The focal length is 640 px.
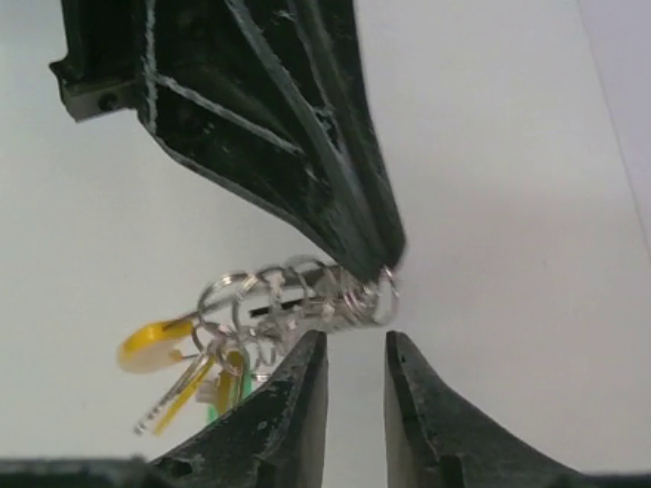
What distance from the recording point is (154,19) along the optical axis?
16.5 cm

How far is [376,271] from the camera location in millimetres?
167

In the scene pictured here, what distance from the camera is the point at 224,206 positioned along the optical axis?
18.90 inches

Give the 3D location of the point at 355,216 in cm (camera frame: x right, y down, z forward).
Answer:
(0.8, -0.7, 16.2)

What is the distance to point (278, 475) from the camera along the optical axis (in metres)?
0.07

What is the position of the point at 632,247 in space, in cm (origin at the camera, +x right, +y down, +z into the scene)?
(34.6, 0.4, 69.7)

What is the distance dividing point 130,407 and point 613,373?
1.527ft

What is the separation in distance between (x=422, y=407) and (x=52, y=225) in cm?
37.7

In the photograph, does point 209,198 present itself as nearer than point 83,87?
No

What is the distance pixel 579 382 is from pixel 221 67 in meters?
0.53

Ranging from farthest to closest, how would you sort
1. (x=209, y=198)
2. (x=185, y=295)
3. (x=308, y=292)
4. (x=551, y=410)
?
(x=551, y=410) > (x=209, y=198) > (x=185, y=295) > (x=308, y=292)

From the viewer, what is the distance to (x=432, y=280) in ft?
1.80

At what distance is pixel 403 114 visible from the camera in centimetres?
59.6

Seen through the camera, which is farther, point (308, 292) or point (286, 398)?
point (308, 292)

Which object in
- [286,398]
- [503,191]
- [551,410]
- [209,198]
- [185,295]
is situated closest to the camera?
[286,398]

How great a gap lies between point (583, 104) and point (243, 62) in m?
0.67

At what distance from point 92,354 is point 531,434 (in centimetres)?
37.1

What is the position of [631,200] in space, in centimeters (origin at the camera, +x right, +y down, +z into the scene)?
(35.7, -5.1, 72.4)

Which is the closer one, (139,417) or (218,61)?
(218,61)

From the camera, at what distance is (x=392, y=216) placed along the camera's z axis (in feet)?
0.55

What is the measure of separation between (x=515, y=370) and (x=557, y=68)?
0.38 metres

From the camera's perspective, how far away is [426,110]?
2.014ft

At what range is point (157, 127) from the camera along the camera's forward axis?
0.19 m
